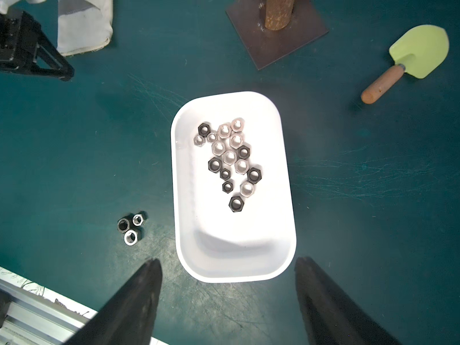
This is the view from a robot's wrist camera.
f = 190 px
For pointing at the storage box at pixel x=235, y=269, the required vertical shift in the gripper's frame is down.
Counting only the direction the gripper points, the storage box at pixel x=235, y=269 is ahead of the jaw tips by 12.7 cm.
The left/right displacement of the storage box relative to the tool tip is 1.6 cm to the right.
